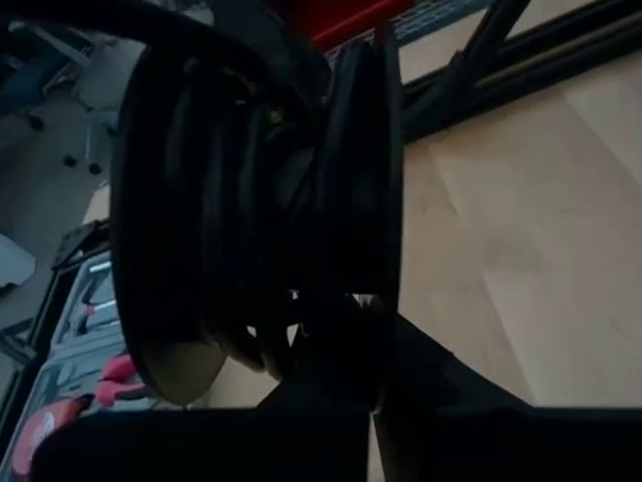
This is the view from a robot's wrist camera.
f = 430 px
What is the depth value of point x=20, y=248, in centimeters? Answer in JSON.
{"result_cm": 225.3}
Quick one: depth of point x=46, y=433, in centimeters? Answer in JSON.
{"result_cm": 37.9}
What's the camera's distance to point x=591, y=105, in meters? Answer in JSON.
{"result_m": 0.359}
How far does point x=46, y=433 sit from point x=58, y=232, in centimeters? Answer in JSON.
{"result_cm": 229.6}
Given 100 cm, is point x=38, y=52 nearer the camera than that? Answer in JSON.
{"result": false}
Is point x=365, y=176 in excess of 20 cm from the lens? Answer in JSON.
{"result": false}
